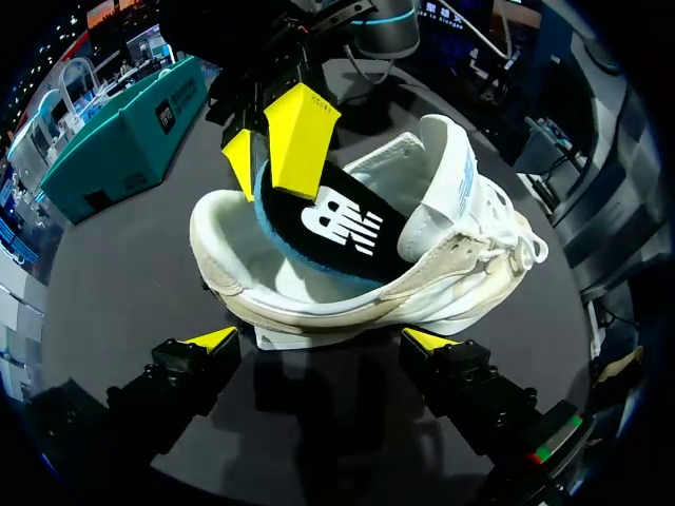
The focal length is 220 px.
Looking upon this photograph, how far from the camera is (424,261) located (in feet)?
0.270

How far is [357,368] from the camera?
15.7cm

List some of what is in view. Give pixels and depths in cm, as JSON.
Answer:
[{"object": "insole", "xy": [338, 226], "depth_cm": 9.6}]

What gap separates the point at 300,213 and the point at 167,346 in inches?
2.93

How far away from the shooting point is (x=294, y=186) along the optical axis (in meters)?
0.077

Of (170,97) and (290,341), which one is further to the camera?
(170,97)

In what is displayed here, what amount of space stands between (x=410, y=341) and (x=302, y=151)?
97 mm

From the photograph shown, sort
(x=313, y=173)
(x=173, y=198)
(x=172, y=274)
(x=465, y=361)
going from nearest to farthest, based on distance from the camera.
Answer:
(x=465, y=361)
(x=313, y=173)
(x=172, y=274)
(x=173, y=198)

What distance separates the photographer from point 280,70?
7.9cm

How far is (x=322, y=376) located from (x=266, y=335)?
5.4cm

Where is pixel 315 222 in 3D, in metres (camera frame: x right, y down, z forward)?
(-0.006, -0.012, 0.089)

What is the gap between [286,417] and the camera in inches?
5.33

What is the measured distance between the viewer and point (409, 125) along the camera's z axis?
1.073ft

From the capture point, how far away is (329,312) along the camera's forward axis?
9.5cm

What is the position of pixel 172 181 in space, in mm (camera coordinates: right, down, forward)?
(-235, -105, 259)

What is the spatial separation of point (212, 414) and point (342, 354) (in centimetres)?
12.6

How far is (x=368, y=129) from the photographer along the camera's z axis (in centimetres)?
31.4

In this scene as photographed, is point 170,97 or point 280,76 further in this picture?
point 170,97
